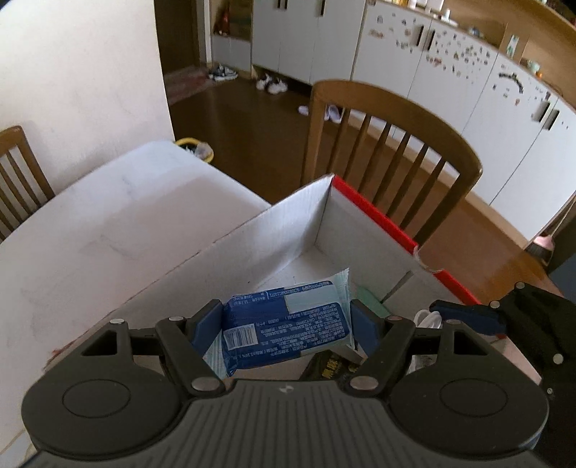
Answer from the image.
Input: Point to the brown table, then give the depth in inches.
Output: I'd need a view that shows the brown table, and this one doesn't.
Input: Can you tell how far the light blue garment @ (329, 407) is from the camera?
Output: I can't answer that: there isn't a light blue garment in the photo.
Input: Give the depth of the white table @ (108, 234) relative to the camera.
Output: 11.7 in.
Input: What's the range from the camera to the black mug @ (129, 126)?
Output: I can't tell, because I don't see any black mug.
